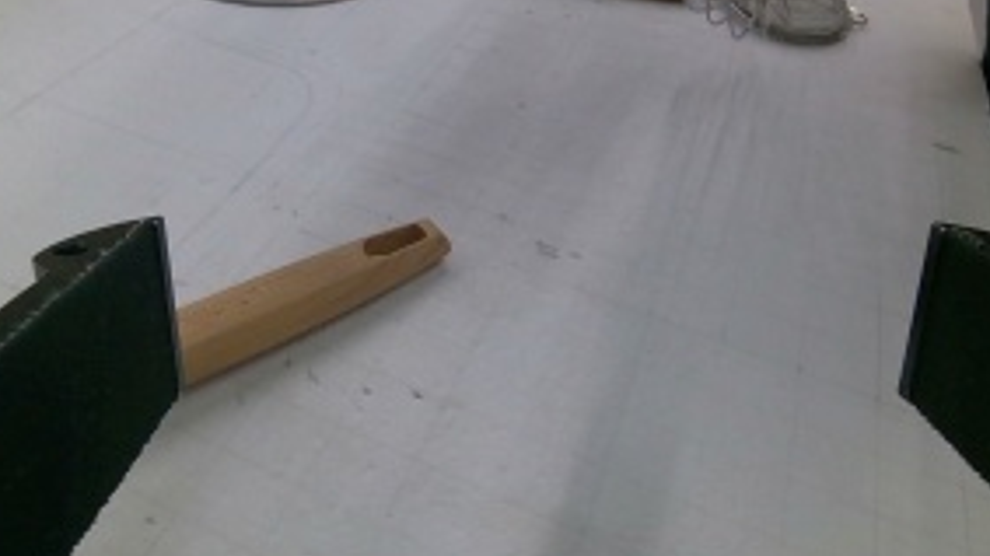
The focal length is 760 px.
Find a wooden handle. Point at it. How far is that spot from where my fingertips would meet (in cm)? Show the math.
Where the fingertips would meet: pixel (530, 260), depth ≈ 11.4 cm
Wooden handle: pixel (306, 291), depth ≈ 22.3 cm
Forward = object depth - fingertip depth = 22.3 - 11.4 = 10.9 cm
Right of the fingertips ≈ -5.6 cm
Down from the fingertips ≈ 1.7 cm
Total distance = sqrt(forward^2 + right^2 + down^2) = sqrt(10.9^2 + (-5.6)^2 + 1.7^2) = 12.4 cm
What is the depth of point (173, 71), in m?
0.324
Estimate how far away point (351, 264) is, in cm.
23.3
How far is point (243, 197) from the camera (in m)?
0.272
